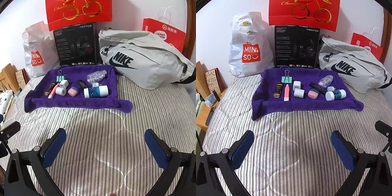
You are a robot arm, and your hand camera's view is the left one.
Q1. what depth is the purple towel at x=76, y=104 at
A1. Roughly 27 cm.

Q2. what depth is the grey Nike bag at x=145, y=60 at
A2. Roughly 26 cm.

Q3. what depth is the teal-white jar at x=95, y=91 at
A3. Roughly 28 cm.

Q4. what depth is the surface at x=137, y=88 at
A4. Roughly 33 cm.

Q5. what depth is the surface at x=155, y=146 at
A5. Roughly 7 cm.

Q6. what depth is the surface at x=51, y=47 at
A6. Roughly 40 cm.

